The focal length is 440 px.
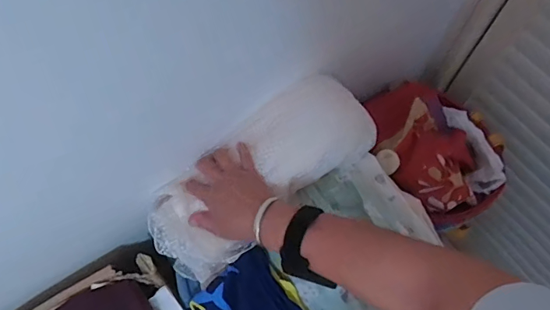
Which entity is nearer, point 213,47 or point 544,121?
point 544,121

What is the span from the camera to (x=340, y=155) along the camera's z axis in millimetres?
609

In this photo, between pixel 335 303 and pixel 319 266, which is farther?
pixel 335 303

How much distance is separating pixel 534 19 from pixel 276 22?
50.1 cm

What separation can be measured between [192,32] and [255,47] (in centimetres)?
14.8

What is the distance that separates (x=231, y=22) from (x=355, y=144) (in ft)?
1.742

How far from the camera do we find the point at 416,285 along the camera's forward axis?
392 mm

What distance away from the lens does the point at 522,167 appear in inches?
37.06

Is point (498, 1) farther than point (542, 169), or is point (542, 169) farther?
point (542, 169)

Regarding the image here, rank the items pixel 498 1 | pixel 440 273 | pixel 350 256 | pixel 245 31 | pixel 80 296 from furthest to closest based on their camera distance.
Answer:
pixel 245 31 → pixel 498 1 → pixel 80 296 → pixel 350 256 → pixel 440 273

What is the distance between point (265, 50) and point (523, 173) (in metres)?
0.621

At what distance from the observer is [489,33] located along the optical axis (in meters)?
0.830

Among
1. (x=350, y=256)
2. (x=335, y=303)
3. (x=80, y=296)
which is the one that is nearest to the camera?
(x=350, y=256)

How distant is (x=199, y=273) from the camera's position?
0.579 m

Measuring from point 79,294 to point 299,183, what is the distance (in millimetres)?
330

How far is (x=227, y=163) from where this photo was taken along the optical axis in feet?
1.851

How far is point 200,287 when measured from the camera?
1.903ft

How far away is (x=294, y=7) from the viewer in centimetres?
95.3

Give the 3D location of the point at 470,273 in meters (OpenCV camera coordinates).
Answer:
(0.166, 0.100, 0.377)

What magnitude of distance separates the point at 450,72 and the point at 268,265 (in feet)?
1.995

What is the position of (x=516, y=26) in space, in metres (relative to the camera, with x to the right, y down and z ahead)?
(0.418, -0.223, 0.768)

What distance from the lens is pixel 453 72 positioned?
0.925m

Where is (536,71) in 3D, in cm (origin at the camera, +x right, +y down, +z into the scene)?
(44.5, -14.2, 75.5)
